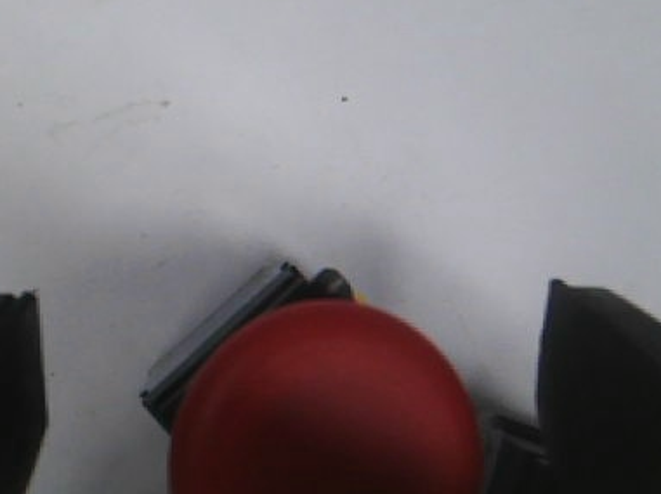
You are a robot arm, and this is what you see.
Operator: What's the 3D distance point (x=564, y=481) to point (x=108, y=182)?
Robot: around 10.5 cm
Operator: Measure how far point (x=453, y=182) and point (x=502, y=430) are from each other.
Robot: around 5.3 cm
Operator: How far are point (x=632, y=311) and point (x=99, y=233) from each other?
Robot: around 10.7 cm
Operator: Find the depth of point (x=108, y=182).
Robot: around 17.3 cm
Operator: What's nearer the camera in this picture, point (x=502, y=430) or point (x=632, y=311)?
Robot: point (x=632, y=311)
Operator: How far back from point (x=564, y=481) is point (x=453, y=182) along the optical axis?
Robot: around 7.5 cm
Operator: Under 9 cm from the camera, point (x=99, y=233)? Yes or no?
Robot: no
